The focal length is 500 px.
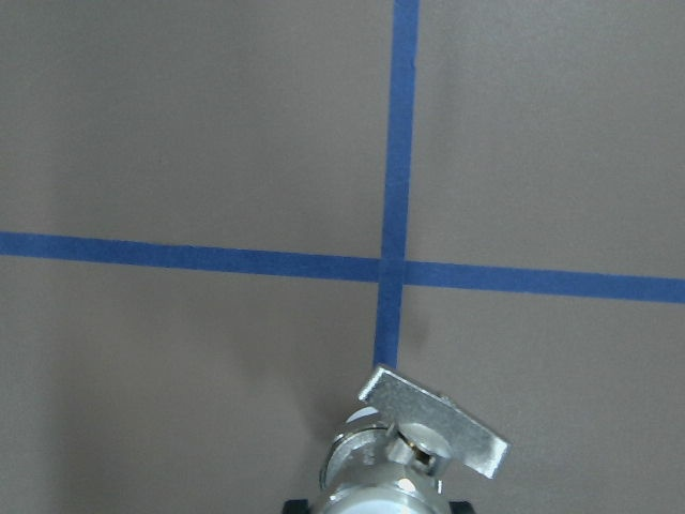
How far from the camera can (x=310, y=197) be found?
0.673 feet

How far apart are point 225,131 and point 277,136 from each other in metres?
0.022

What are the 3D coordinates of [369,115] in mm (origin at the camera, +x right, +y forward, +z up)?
(11, 201, 58)

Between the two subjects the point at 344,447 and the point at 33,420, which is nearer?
the point at 344,447

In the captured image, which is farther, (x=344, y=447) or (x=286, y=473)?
(x=286, y=473)

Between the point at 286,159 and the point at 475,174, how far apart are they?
0.077m

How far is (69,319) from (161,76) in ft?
0.361

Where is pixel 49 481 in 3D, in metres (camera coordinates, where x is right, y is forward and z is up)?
(-0.130, 0.219, -0.099)

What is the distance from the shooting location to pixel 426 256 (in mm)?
205

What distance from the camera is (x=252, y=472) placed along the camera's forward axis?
0.215m

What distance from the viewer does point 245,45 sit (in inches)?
7.91

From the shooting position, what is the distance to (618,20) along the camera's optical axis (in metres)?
0.195

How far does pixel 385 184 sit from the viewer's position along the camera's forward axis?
203 mm

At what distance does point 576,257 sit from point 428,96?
0.089 metres

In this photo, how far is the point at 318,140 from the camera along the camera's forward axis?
0.203 metres

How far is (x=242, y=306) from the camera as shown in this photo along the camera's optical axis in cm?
21.0

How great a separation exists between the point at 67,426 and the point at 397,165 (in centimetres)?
18.2

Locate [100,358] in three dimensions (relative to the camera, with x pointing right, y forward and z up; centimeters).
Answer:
(-10.4, 21.4, -4.3)

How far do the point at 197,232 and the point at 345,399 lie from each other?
0.309 feet

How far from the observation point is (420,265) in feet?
0.674
